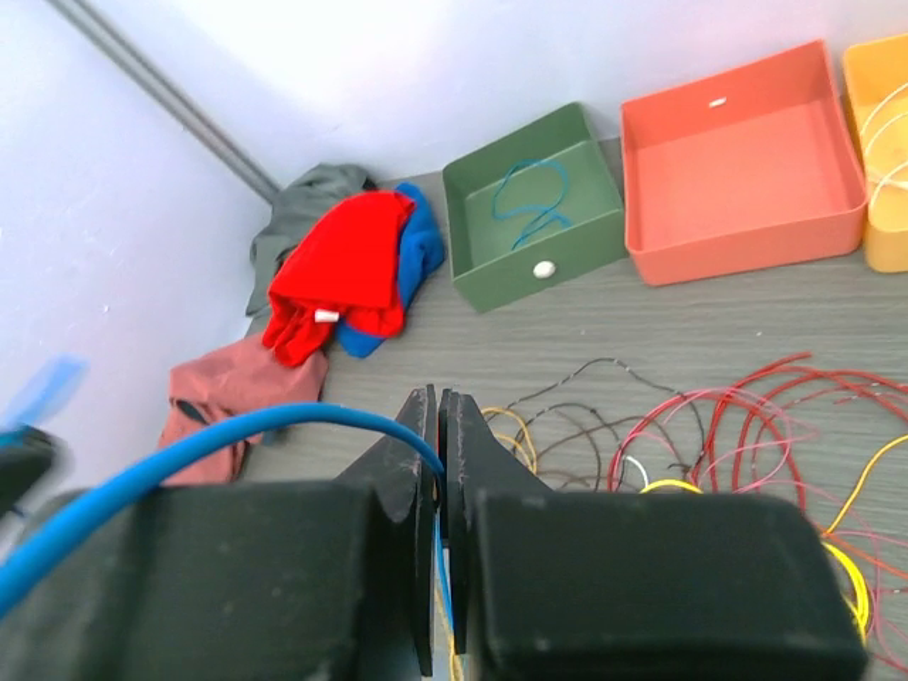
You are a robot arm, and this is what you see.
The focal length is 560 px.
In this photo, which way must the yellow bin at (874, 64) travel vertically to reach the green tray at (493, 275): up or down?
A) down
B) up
A
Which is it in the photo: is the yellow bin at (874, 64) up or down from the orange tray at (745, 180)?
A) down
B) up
B
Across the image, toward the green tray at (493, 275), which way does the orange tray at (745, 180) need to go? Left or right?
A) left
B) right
A
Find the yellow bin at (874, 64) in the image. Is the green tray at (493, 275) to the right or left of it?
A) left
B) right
A
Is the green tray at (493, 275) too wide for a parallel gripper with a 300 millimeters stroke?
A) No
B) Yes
A
